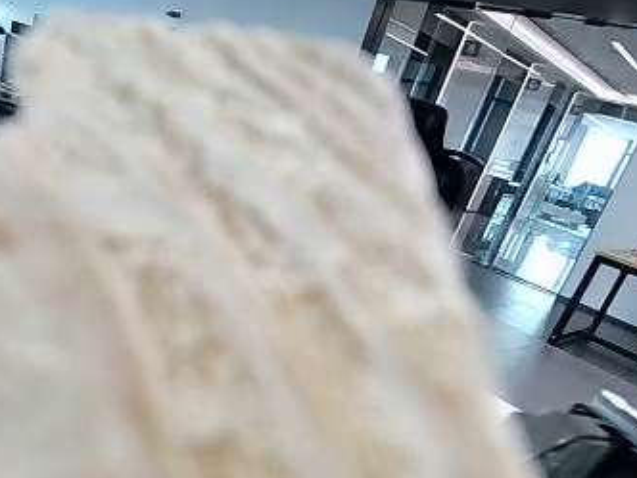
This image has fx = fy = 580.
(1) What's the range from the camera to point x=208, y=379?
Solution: 2.7 inches
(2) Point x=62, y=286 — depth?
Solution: 2.8 inches
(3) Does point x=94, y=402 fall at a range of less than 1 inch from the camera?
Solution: no
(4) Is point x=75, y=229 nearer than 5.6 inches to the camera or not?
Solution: yes
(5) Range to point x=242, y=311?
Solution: 3.0 inches
